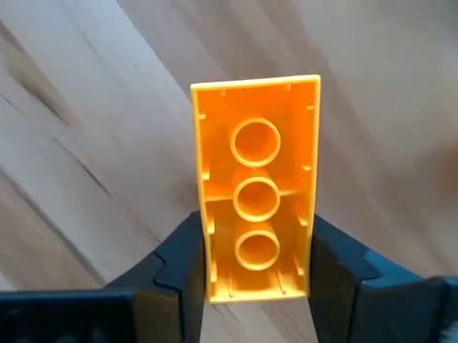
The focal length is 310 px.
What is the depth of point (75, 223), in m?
0.15
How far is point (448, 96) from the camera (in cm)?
12.2
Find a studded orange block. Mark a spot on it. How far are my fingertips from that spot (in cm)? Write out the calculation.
Where the fingertips would meet: at (251, 225), depth ≈ 10.9 cm
Studded orange block: at (257, 114), depth ≈ 8.0 cm
Ahead = object depth − fingertip depth = 8.0 − 10.9 = -2.9 cm
Right of the fingertips ≈ -0.1 cm
Down from the fingertips ≈ -3.3 cm
Total distance = √(ahead² + right² + down²) = √((-2.9)² + (-0.1)² + (-3.3)²) = 4.4 cm
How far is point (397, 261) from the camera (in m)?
0.14
